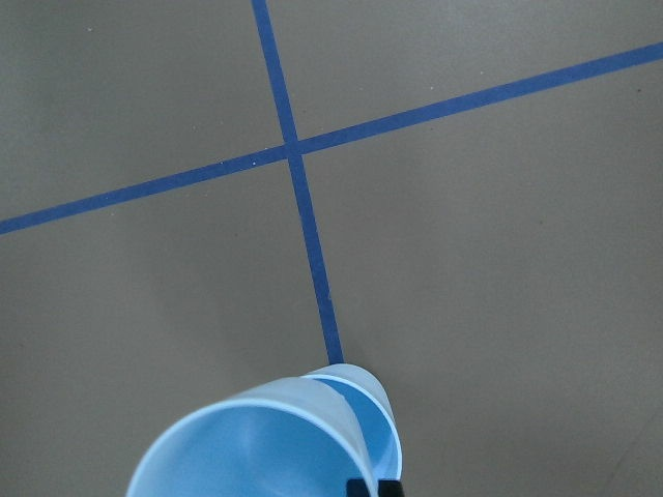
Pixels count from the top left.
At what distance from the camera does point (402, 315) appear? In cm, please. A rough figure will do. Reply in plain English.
The estimated depth of point (402, 315) from the camera is 31 cm.
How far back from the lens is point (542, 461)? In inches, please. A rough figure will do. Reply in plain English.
Point (542, 461) appears at a camera distance of 11 in.
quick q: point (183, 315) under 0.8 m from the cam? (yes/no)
yes
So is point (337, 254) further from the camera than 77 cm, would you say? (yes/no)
no
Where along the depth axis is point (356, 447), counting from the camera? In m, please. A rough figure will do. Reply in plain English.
Point (356, 447) is at a depth of 0.17 m.
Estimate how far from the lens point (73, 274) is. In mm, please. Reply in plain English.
Along the camera's viewing axis, point (73, 274) is 351 mm out.
